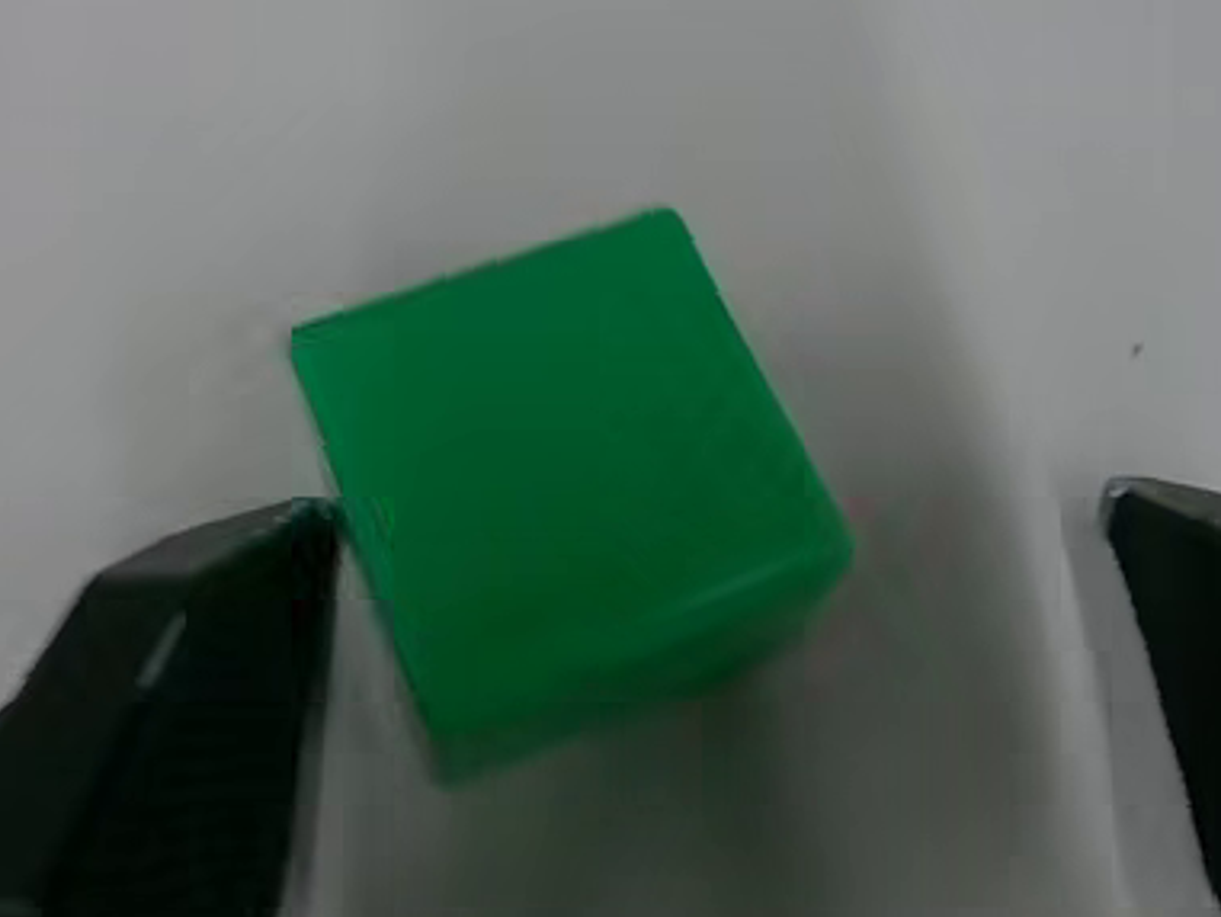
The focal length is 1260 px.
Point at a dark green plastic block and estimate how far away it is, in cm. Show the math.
Position in the image: (588, 511)
Opposite edges: (363, 558), (775, 407)
Span in pixels = sqrt((775 - 363)^2 + (558 - 407)^2) = 439 px
Physical span ≈ 3.1 cm
Distance from the camera = focal length * physical span / span in pixels = 1260 * 3.1 / 439 = 8.9 cm
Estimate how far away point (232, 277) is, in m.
0.121
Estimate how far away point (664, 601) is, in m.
0.084
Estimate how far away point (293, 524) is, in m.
0.098
